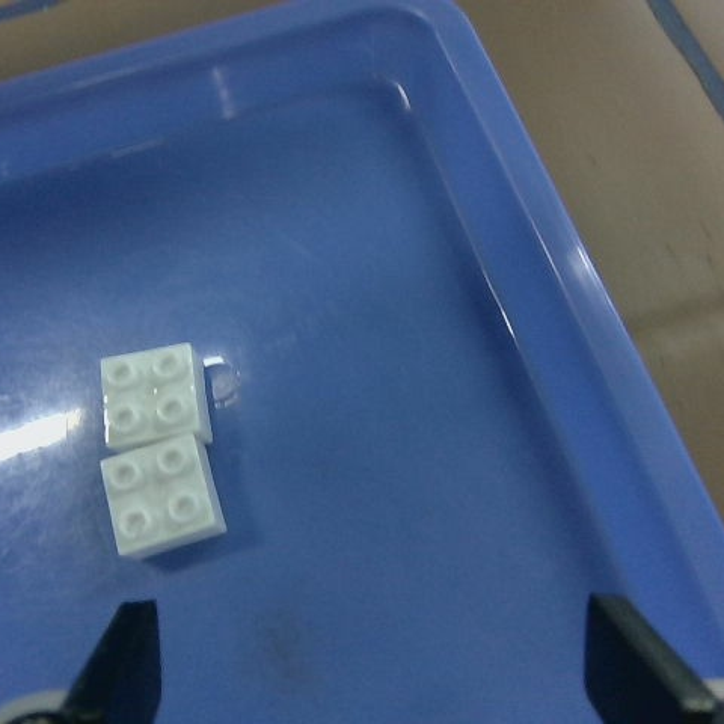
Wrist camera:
Do you know how wide the block located at [160, 493] is?

Around 1.3 inches.

Tell me which of the block located at [160, 493] and the blue tray located at [305, 192] sits nearer to the lens.

The block.

